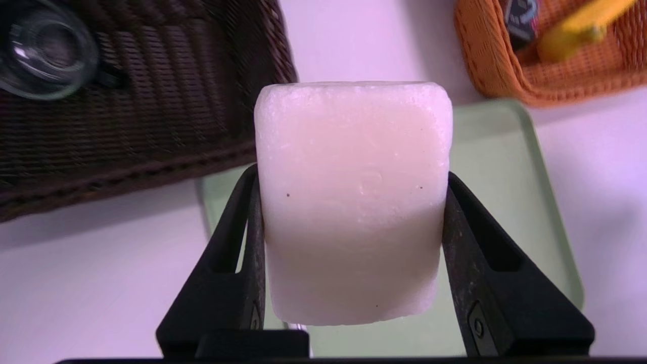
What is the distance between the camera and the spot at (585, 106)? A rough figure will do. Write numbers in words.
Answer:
forty-three centimetres
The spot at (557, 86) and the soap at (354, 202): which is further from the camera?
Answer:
the spot at (557, 86)
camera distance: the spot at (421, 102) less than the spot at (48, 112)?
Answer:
yes
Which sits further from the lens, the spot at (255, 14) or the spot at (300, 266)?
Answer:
the spot at (255, 14)
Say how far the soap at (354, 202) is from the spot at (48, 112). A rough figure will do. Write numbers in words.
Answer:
thirty-two centimetres
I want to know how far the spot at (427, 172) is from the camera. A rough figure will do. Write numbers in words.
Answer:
eleven centimetres
